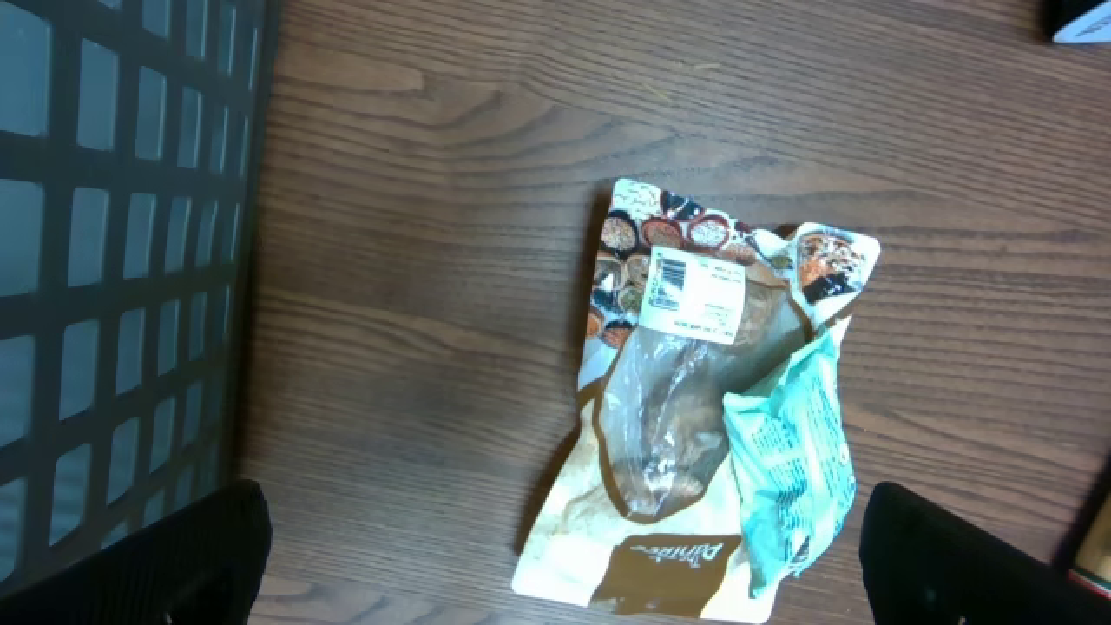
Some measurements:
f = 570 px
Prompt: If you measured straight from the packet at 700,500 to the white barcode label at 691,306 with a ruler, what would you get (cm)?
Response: 10.3 centimeters

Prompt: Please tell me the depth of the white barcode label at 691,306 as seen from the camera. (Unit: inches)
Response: It's 10.8 inches away.

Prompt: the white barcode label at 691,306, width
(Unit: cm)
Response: 4.9 centimeters wide.

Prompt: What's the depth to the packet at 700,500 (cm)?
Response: Maybe 29.3 centimeters.

